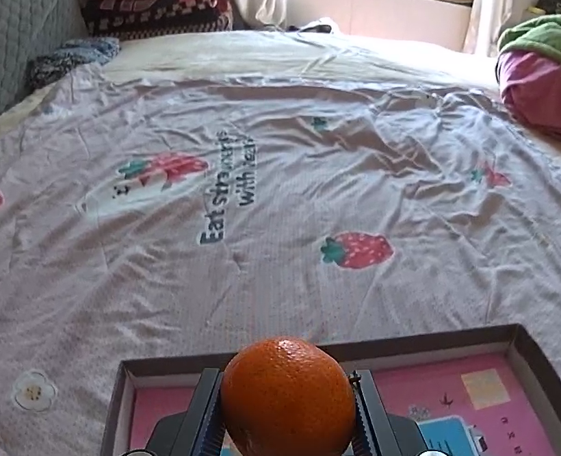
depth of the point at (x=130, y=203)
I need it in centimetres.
46.6cm
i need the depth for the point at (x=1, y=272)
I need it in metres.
0.361m
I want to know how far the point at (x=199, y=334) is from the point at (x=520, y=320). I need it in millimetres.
286mm
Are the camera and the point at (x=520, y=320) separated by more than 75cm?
no
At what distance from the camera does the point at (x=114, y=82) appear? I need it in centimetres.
87.0cm
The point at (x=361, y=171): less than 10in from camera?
no
